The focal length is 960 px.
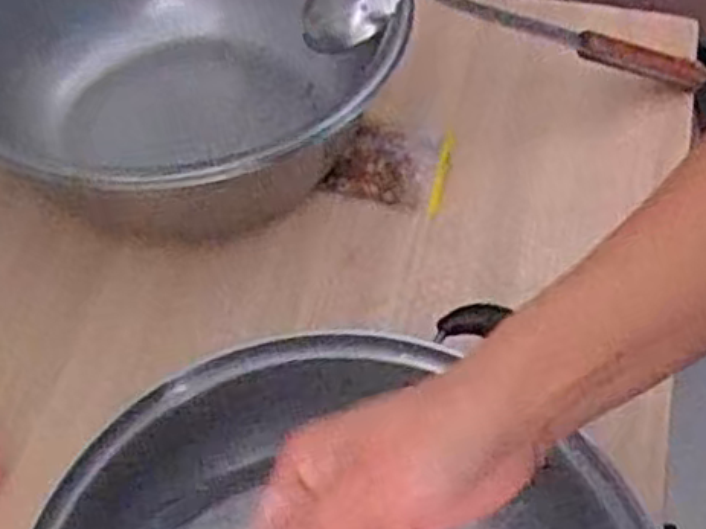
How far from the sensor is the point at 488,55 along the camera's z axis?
675 millimetres

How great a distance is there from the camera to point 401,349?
46.6cm

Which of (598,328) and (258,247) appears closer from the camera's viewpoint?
(598,328)

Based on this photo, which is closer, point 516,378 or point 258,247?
point 516,378

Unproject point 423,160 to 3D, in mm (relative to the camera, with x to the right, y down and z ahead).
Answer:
(46, -68, 637)

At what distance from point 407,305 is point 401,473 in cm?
29.3

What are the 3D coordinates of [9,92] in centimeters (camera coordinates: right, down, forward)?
(-23.6, -11.8, 66.3)

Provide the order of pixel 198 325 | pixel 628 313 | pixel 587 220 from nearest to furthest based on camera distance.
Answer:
pixel 628 313 → pixel 198 325 → pixel 587 220

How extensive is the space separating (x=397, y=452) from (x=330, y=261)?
0.965 feet

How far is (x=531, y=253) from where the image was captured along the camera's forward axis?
621mm

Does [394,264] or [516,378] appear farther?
[394,264]

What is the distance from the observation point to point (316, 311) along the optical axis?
597mm

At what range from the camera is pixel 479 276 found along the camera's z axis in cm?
61.3

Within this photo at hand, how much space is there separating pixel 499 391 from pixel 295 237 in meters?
0.296

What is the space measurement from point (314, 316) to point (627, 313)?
0.293 meters

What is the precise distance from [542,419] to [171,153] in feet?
1.526

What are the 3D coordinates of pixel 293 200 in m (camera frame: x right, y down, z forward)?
(-0.038, -0.040, 0.613)

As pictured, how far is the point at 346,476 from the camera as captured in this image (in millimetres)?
322

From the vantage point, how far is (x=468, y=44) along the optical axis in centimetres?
67.1

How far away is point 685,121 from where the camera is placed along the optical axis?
67.0 cm

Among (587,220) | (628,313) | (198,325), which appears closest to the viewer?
(628,313)

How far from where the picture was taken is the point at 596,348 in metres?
0.329

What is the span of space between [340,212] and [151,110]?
193 mm
